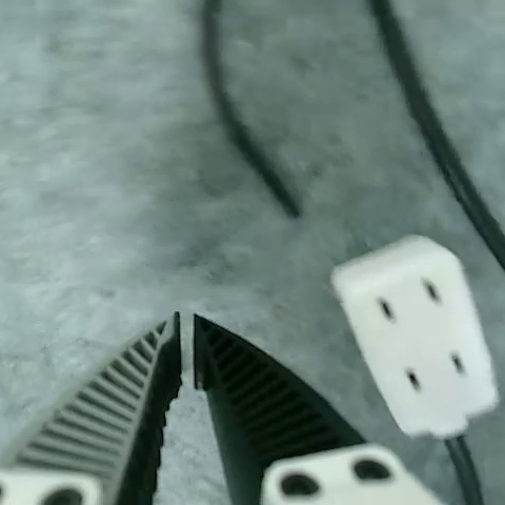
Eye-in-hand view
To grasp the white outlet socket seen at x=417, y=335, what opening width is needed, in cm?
It's about 3 cm across.
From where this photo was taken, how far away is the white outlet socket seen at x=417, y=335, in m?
0.12 m or so.
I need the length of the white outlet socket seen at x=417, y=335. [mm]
52 mm end to end.
